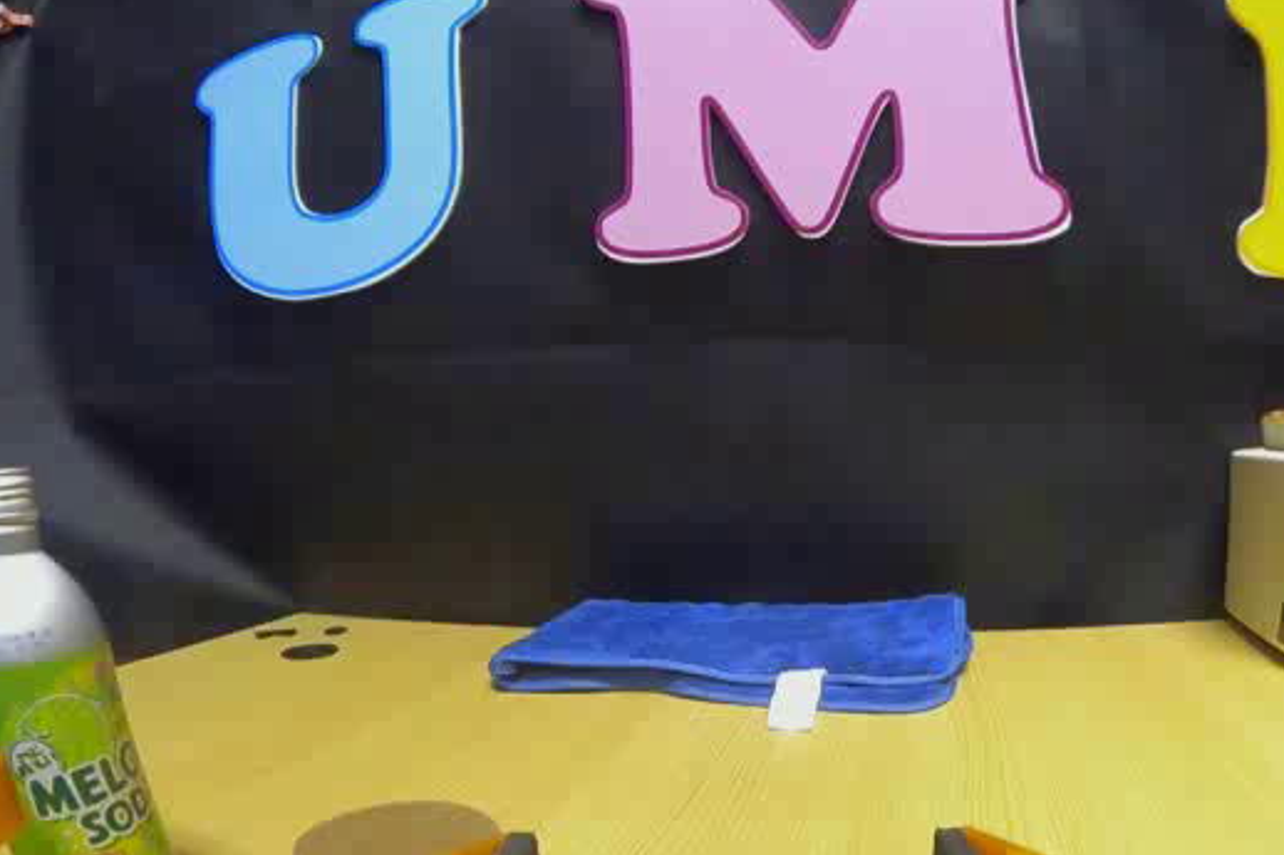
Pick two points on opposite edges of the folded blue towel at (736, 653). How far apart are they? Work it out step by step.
Physical size ≈ 36.3 cm
Edges: (496, 653), (967, 653)
Size in pixels = 967 − 496 = 471 px
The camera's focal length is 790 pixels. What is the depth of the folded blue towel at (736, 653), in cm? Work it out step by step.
Depth = focal length × physical size ÷ size in pixels = 790 × 36.3 ÷ 471 = 60.9 cm
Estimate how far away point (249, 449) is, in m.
0.732
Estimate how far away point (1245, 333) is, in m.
0.561
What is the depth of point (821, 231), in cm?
59.3
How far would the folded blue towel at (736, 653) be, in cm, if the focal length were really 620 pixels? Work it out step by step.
Depth = focal length × physical size ÷ size in pixels = 620 × 36.3 ÷ 471 = 47.8 cm
